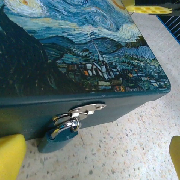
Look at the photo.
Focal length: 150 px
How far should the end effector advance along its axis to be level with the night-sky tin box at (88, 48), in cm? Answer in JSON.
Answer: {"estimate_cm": 2.2}
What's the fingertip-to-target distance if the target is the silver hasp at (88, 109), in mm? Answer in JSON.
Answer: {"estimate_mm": 27}
